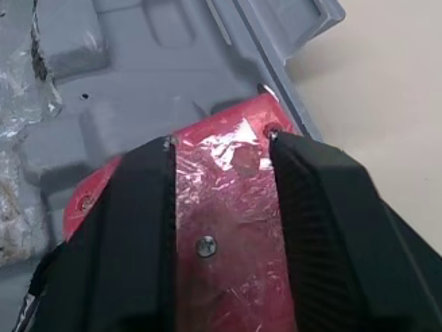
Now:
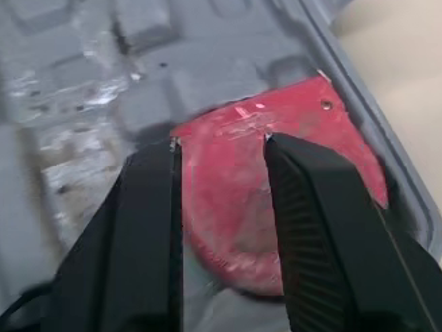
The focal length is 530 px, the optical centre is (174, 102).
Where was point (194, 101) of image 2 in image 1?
[115, 142]
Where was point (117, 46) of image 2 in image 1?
[34, 70]
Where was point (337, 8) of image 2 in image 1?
[294, 47]
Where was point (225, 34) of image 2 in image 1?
[164, 67]
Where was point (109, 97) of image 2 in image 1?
[16, 130]
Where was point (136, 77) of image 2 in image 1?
[52, 108]
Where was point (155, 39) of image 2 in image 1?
[80, 66]
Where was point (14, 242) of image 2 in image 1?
out of view
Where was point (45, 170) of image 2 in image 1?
out of view
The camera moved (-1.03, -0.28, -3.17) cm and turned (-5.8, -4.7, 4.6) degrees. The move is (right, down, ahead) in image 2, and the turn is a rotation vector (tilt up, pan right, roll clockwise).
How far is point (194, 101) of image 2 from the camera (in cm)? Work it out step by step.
Same point in image 1: (115, 142)
Lens distortion: small
Corrected for the turn = (115, 142) rotated by (5.8, 4.7, -4.6) degrees = (160, 91)
Parallax in x = 160 − 194 = -34 px
Pixels from centre = 160 − 174 = -14 px
Depth = (focal length × move right − pixels from centre × move ahead) ÷ parallax = (530 × (-1.03) − (-14) × (-3.17)) ÷ (-34) = (-545.9 − 44.38) ÷ (-34) = -590.28 ÷ (-34) = 17.4 cm
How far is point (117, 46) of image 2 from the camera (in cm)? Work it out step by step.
Same point in image 1: (34, 70)
Lens distortion: small
Corrected for the turn = (34, 70) rotated by (5.8, 4.7, -4.6) degrees = (74, 26)
Parallax in x = 74 − 117 = -43 px
Pixels from centre = 74 − 174 = -100 px
Depth = (focal length × move right − pixels from centre × move ahead) ÷ parallax = (530 × (-1.03) − (-100) × (-3.17)) ÷ (-43) = (-545.9 − 317) ÷ (-43) = -862.9 ÷ (-43) = 20.1 cm
